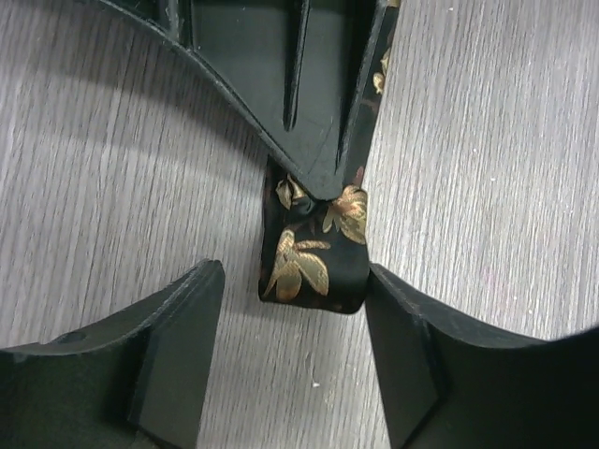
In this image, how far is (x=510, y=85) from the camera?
0.660ft

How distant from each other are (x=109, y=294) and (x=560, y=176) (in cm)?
24.0

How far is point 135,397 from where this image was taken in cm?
7.2

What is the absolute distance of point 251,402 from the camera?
162 millimetres

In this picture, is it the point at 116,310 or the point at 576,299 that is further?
the point at 576,299

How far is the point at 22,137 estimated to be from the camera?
146 mm

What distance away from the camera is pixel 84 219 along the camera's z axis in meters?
0.150

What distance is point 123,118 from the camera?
155 mm

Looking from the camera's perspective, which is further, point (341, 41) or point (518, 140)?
point (518, 140)

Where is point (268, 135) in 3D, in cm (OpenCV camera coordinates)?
(-1.1, -3.2, 13.1)

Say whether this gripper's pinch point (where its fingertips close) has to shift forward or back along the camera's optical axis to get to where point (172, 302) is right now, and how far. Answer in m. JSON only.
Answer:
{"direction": "back", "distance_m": 0.049}

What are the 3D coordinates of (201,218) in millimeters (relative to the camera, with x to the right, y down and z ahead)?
(-43, -4, 161)

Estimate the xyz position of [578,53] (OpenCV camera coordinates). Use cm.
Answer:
(16.4, -10.2, 21.4)

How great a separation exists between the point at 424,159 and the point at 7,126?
0.607 ft

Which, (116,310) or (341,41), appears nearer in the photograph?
(341,41)

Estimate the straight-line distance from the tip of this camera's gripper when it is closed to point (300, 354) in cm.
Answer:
4.5

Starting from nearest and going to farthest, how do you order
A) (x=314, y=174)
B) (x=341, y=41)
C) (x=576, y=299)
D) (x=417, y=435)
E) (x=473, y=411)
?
(x=473, y=411)
(x=417, y=435)
(x=341, y=41)
(x=314, y=174)
(x=576, y=299)

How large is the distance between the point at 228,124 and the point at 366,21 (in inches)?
2.99

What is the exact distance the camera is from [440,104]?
19.1 cm

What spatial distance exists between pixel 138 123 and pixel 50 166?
0.039 meters

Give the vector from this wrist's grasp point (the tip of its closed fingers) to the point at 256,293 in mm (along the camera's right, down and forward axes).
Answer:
(-16, 12, 16)

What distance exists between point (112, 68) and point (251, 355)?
13.8 centimetres

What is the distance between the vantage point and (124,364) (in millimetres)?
67

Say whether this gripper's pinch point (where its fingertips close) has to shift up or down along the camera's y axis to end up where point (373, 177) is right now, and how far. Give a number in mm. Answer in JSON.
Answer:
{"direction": "up", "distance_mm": 42}

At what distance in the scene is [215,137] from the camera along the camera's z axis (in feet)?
0.536

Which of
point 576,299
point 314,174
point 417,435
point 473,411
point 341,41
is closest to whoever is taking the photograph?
point 473,411

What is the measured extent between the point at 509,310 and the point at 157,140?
0.196 meters
